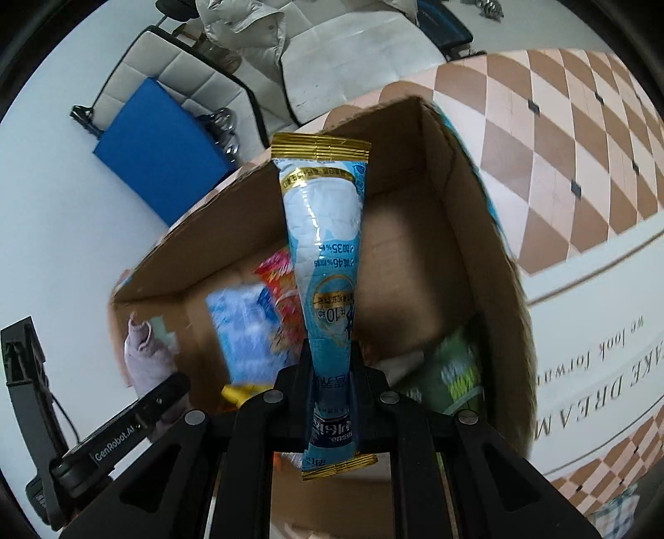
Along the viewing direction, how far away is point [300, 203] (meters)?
~0.078 m.
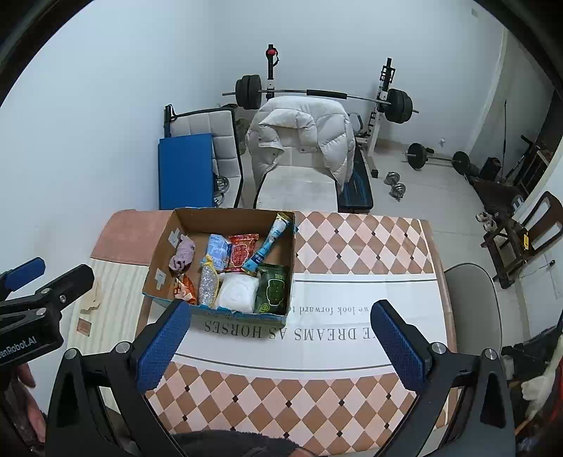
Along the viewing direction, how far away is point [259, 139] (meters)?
~1.113 m.
